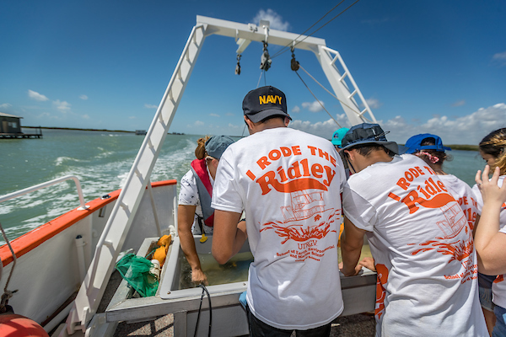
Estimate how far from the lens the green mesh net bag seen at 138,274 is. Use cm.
Maybe 169.9 centimeters.
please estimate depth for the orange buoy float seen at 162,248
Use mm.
The depth is 2021 millimeters.
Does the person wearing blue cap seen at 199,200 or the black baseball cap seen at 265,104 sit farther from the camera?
the person wearing blue cap
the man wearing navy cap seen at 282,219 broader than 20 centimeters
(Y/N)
Y
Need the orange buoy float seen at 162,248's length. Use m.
It measures roughly 0.217 meters.
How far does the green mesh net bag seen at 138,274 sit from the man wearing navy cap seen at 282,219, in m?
About 1.152 meters, straight-line.
